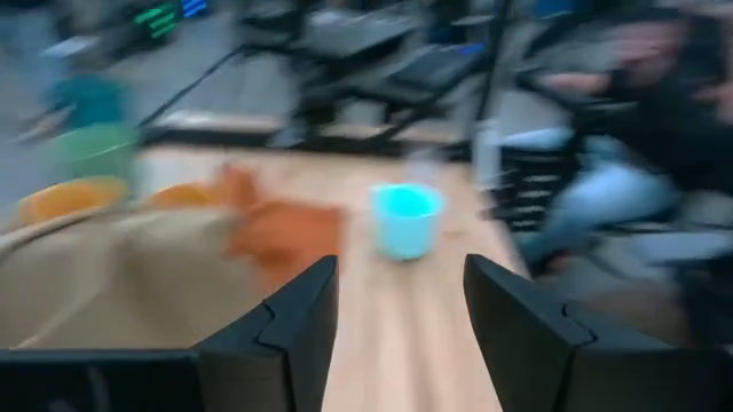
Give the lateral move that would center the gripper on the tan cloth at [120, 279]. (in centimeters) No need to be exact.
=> 21 centimeters to the left
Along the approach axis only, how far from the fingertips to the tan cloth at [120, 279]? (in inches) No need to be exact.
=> approximately 7 inches
